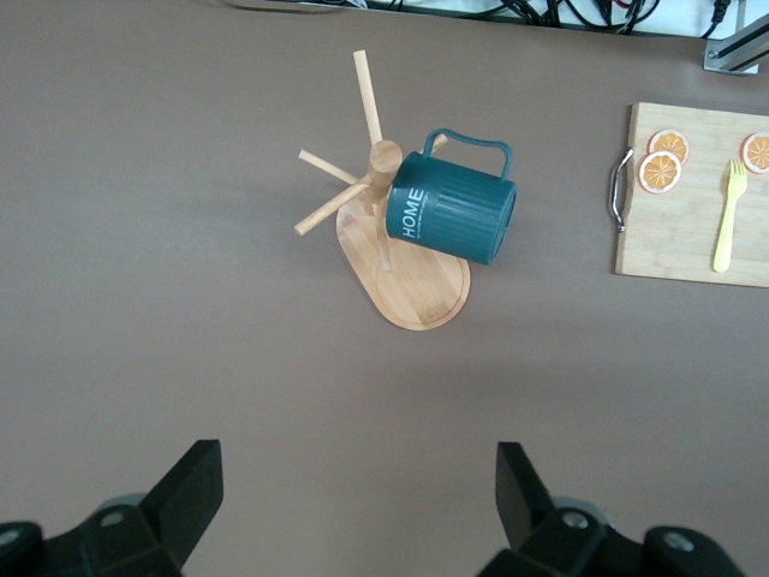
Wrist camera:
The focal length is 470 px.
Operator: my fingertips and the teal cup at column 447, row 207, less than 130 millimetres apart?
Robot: No
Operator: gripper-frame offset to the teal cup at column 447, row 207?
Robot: 58 millimetres to the right, 113 millimetres up and 223 millimetres forward
